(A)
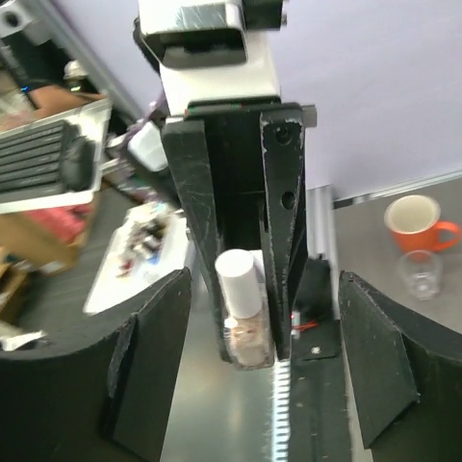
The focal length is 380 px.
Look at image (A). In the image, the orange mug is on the right.
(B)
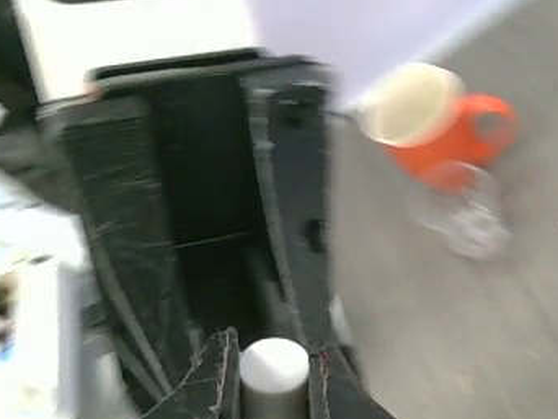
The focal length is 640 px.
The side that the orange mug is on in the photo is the right.
